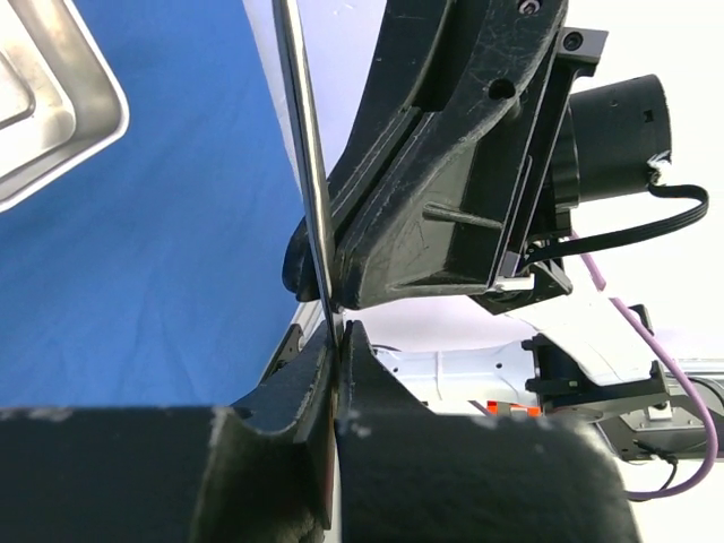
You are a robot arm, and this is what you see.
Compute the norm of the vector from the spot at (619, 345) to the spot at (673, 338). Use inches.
19.9 inches

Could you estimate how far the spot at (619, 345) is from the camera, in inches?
14.5 inches

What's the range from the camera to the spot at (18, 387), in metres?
0.290 metres

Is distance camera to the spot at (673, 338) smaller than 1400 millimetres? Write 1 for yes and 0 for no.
1

